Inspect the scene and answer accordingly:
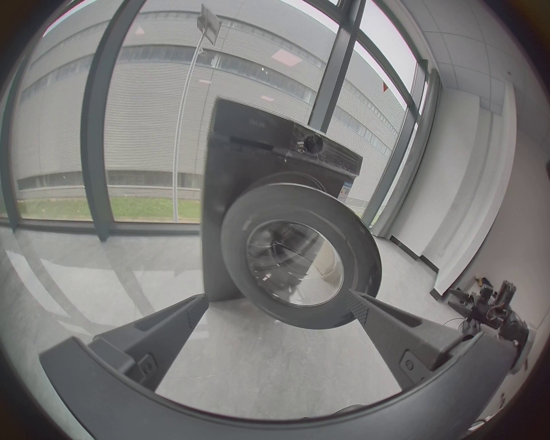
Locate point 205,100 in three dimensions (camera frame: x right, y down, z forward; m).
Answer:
(-0.404, -0.703, 0.685)

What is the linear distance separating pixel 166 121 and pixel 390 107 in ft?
7.060

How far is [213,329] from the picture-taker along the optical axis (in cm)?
55.3

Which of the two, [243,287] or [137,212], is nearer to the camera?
[243,287]

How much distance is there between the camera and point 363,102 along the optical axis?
3.335 feet

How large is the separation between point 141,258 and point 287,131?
3.419ft

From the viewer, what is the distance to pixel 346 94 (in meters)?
0.911

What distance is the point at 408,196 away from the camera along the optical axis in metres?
1.791

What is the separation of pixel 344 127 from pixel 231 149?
3.893ft

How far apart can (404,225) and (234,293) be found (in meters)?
2.581

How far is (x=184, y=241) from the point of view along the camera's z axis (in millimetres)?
973

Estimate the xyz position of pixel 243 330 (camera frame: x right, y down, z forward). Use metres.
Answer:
(-0.146, 0.522, 0.591)

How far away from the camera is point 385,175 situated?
1.723 m

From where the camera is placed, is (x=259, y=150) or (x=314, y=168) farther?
(x=314, y=168)

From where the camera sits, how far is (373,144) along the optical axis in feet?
4.425

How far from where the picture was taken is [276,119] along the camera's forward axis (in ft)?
1.128

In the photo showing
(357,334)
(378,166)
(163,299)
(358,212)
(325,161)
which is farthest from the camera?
(358,212)

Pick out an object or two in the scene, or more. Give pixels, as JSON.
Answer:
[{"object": "white wall", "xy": [459, 189]}, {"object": "door", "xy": [298, 255]}]
